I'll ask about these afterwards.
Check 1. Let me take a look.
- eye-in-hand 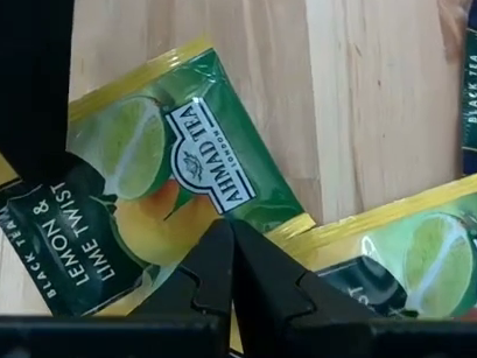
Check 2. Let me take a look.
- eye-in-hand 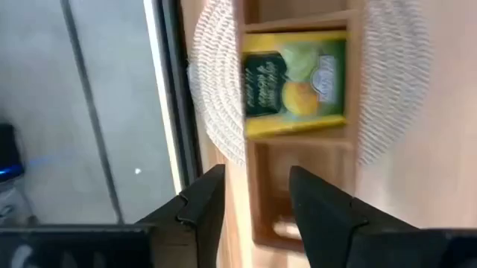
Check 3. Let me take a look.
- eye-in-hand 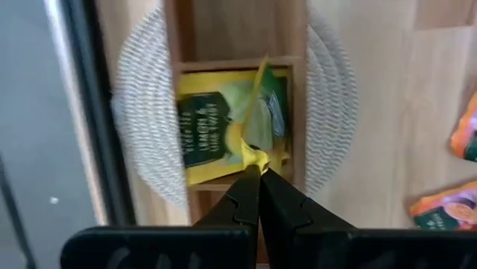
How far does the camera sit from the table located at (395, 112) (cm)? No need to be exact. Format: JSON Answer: {"result_cm": 18}
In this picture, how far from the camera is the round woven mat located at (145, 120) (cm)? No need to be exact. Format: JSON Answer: {"result_cm": 20}
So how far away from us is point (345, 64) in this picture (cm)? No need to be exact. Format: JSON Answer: {"result_cm": 18}
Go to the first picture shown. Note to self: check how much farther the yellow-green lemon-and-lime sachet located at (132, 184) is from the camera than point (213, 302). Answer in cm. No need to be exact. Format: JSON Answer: {"result_cm": 7}
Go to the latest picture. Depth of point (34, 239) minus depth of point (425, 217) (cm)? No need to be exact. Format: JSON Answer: {"result_cm": 119}
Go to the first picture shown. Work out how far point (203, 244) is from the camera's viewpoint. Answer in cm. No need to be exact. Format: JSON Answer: {"result_cm": 9}
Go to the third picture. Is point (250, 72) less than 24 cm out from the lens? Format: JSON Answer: {"result": true}
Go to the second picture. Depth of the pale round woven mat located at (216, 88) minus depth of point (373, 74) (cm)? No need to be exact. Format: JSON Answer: {"result_cm": 5}
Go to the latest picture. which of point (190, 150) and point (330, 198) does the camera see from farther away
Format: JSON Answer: {"result": "point (330, 198)"}
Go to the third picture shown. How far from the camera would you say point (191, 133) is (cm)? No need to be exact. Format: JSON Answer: {"result_cm": 14}
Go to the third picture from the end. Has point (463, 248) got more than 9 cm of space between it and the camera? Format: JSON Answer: {"result": true}
